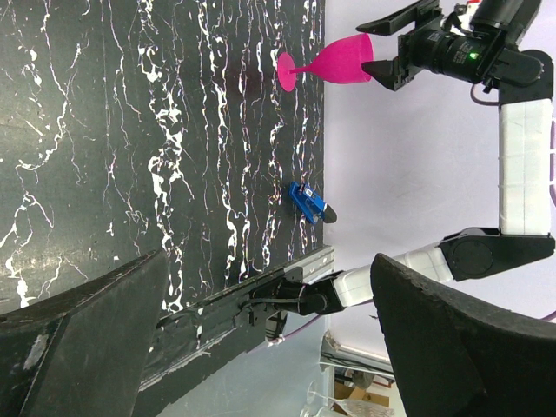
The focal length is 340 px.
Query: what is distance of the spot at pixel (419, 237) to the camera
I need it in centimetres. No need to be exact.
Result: About 81 cm from the camera.
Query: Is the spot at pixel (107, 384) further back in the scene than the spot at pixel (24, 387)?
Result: Yes.
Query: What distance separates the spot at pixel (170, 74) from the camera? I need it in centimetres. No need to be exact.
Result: Roughly 44 cm from the viewpoint.
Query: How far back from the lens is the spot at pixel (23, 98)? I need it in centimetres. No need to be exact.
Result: Depth: 30 cm.
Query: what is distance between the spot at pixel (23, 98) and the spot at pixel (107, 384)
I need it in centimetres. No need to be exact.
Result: Just about 31 cm.
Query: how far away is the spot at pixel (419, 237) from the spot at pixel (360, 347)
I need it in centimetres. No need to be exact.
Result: Close to 34 cm.
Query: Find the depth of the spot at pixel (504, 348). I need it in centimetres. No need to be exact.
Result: Roughly 6 cm.
